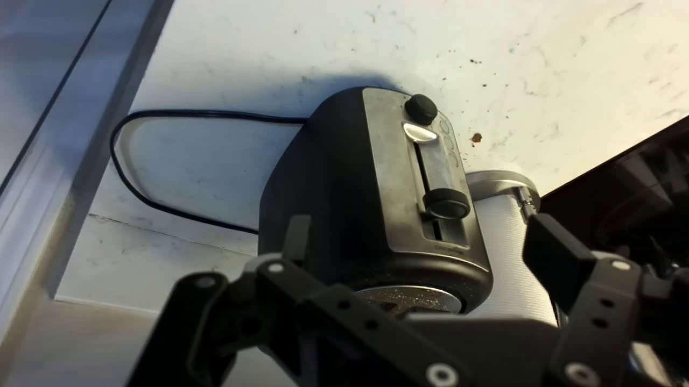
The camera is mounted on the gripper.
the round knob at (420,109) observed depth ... 334 mm
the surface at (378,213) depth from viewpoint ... 270 mm
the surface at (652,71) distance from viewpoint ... 378 mm
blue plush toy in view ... No
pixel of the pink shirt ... No pink shirt in view
